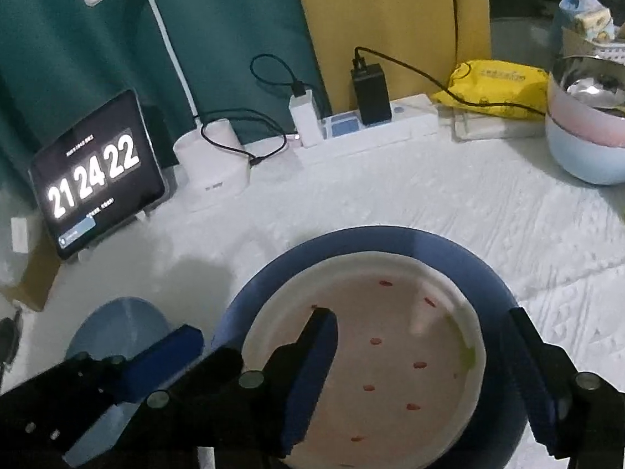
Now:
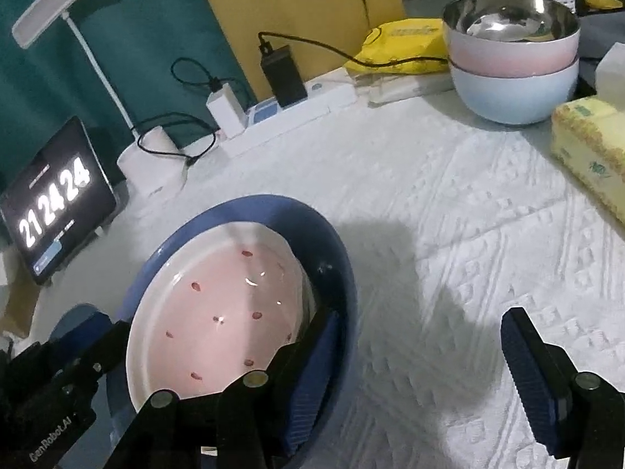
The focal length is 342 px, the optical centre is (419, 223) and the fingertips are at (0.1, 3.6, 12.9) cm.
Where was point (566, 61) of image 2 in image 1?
out of view
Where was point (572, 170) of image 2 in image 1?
out of view
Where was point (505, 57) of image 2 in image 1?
[605, 127]
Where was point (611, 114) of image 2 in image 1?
out of view
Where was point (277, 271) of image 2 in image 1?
[423, 305]
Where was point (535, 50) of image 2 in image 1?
out of view
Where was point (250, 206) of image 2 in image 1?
[383, 236]
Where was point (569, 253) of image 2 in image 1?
out of view
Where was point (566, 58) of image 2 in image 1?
out of view
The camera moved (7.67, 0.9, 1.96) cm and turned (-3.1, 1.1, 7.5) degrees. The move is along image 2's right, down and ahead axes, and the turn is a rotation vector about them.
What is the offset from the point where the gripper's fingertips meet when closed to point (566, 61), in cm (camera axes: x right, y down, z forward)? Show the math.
Match in image 1: out of view, so can't triangulate
Depth: about 22.7 cm
Right of the camera: about 11.4 cm
Down from the camera: about -12.6 cm
From the fingertips = (right, down, depth) - fingertips = (11.4, -12.6, 22.7) - (0.1, 3.6, 12.9) = (11.3, -16.2, 9.8) cm
Between the fingers? no
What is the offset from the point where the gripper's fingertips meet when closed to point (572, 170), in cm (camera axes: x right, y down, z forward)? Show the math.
Match in image 1: out of view, so can't triangulate
Depth: about 24.1 cm
Right of the camera: about 11.8 cm
Down from the camera: about -4.0 cm
From the fingertips = (right, down, depth) - fingertips = (11.8, -4.0, 24.1) - (0.1, 3.6, 12.9) = (11.7, -7.6, 11.2) cm
Between the fingers? no
